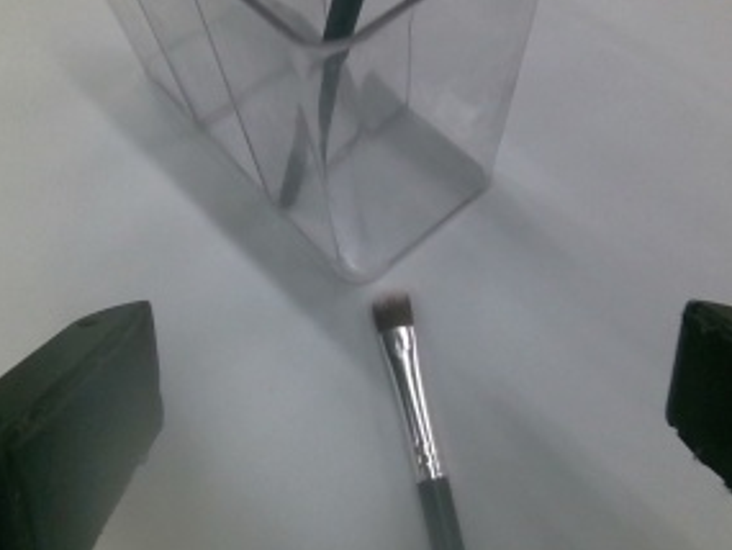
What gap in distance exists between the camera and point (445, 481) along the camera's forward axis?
132 millimetres

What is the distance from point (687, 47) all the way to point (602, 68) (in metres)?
0.032

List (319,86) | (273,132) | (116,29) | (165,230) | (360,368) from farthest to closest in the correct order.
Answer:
(116,29), (165,230), (360,368), (273,132), (319,86)

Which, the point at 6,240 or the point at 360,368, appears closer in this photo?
the point at 360,368

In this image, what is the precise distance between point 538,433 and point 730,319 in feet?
0.224

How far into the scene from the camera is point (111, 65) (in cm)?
20.9

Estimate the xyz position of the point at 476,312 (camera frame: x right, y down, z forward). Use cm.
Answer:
(3.1, 1.0, 15.5)

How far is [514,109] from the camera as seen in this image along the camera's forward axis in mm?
187

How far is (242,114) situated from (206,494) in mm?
94

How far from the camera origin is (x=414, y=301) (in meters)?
0.158

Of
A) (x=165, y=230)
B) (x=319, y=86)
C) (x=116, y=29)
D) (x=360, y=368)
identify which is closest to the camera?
(x=319, y=86)

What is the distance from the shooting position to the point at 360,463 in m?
0.138

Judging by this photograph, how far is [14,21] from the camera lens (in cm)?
22.3

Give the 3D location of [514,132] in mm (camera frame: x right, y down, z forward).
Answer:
(49, -46, 183)

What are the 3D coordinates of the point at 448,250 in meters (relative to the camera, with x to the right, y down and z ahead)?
(0.024, -0.007, 0.165)

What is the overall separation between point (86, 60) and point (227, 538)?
7.07 inches

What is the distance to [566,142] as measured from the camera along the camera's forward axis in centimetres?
18.0

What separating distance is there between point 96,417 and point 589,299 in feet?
0.428

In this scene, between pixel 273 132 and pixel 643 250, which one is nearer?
pixel 273 132

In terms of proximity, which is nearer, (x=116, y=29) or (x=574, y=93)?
(x=574, y=93)

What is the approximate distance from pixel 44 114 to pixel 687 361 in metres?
0.212

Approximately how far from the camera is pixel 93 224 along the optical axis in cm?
17.6

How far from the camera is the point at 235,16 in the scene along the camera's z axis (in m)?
0.100
